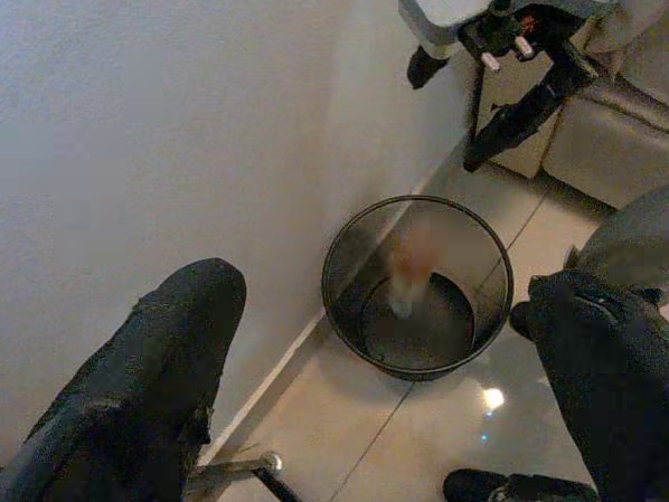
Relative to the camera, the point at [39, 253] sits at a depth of 302 mm.
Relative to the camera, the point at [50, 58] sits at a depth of 247 mm.
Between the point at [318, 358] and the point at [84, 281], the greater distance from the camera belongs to the point at [318, 358].
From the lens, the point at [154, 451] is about 66 mm away.
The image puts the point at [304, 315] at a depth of 758 mm.
